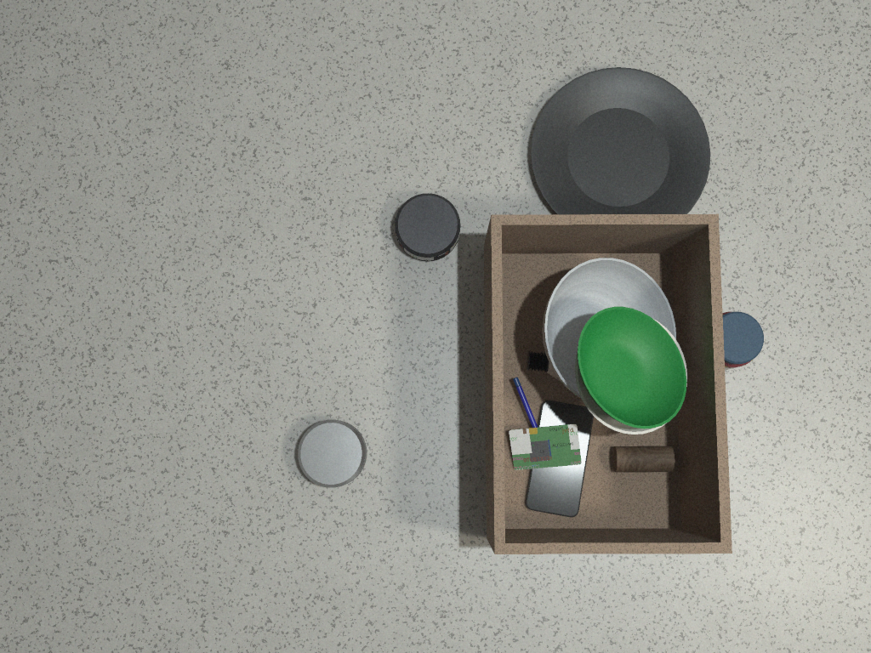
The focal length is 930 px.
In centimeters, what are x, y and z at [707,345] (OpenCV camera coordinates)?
(31.2, 2.2, 107.1)

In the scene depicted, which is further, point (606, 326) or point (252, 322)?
point (252, 322)

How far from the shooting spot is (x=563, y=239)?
1143 millimetres

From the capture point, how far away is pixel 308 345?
122.0 cm

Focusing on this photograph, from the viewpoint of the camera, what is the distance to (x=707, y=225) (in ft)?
3.510

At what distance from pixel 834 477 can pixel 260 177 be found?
0.846m

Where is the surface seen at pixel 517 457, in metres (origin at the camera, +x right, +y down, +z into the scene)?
(0.105, 0.168, 1.189)

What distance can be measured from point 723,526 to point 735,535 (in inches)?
7.25

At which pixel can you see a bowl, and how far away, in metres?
(631,367), 1.093 metres

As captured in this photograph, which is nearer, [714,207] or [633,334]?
[633,334]

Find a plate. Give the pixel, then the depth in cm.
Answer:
[620,146], 124.7 cm

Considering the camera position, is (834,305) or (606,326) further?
(834,305)

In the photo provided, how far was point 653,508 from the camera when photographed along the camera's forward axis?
3.907ft

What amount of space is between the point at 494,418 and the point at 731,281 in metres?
0.410

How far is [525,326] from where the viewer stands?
4.000ft

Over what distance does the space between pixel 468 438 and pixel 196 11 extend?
687 millimetres

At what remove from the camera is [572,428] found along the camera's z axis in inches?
46.05

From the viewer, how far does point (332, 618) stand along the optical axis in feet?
3.865

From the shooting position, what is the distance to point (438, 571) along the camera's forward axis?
3.887ft
